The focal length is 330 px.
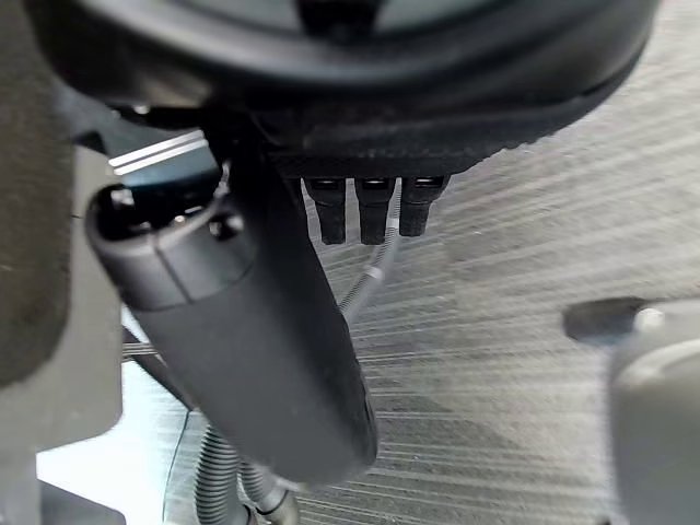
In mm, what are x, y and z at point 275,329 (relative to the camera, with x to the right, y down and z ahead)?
(-16, 12, 65)

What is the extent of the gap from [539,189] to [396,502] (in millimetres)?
656

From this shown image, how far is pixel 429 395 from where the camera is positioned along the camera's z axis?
628mm

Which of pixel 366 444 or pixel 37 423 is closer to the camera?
pixel 366 444

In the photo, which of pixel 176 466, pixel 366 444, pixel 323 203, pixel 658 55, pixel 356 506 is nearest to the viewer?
pixel 366 444

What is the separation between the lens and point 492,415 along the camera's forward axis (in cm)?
57.2

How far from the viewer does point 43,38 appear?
4.5 centimetres

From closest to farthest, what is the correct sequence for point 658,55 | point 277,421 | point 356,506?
point 277,421 < point 658,55 < point 356,506

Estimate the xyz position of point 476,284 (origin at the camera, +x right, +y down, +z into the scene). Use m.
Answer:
(0.221, 0.032, 0.611)

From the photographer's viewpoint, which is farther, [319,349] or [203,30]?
[319,349]

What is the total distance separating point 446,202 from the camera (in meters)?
0.687

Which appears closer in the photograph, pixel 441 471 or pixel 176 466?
pixel 441 471

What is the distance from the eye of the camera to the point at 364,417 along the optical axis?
0.323 feet

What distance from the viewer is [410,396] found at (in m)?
0.647

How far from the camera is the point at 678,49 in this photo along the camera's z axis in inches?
20.09

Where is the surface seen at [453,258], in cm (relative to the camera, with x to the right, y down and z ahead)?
(18.7, -1.7, 63.9)

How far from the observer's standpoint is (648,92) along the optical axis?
0.529 m

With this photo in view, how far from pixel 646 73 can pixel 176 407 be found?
1282 millimetres

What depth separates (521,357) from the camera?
559 millimetres

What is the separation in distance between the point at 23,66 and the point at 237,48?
6.55 inches

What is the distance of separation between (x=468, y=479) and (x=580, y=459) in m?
0.184

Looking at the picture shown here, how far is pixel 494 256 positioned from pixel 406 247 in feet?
0.561

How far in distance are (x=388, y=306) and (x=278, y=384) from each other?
62.8cm
